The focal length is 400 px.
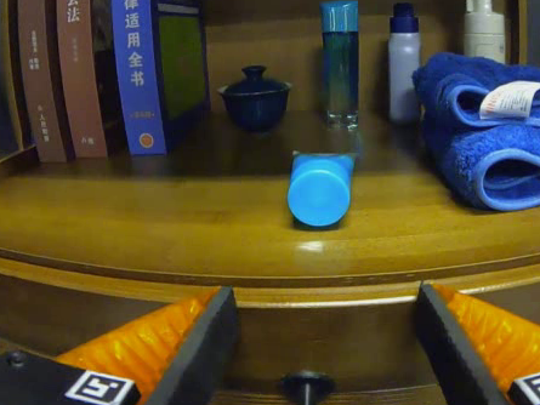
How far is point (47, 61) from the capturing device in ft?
0.988

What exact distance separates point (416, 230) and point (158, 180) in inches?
7.44

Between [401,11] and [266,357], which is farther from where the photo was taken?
[401,11]

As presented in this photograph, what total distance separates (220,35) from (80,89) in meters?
0.217

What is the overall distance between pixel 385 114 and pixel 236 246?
0.959ft

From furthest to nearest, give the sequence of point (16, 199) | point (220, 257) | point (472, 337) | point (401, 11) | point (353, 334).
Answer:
point (401, 11)
point (16, 199)
point (220, 257)
point (353, 334)
point (472, 337)

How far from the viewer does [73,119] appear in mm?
343

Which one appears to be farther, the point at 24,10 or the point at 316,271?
the point at 24,10

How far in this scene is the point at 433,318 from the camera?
0.402 feet

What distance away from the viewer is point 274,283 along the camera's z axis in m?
0.164

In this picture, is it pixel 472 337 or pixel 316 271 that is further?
pixel 316 271

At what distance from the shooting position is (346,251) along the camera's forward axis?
17.9 cm

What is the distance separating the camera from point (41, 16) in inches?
11.02

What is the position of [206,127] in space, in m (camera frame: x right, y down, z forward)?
(-0.071, -0.092, 0.429)

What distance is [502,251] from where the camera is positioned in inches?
6.15

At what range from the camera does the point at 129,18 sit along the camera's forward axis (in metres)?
0.302

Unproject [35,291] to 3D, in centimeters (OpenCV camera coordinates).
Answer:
(-11.7, 5.6, 16.9)

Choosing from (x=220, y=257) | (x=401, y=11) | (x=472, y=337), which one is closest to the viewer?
(x=472, y=337)

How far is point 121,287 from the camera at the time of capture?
6.59 inches

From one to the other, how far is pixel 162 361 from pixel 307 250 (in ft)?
0.322

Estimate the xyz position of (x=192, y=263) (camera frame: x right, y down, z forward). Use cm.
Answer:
(-3.6, 3.3, 18.0)

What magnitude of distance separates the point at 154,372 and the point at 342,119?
1.148ft
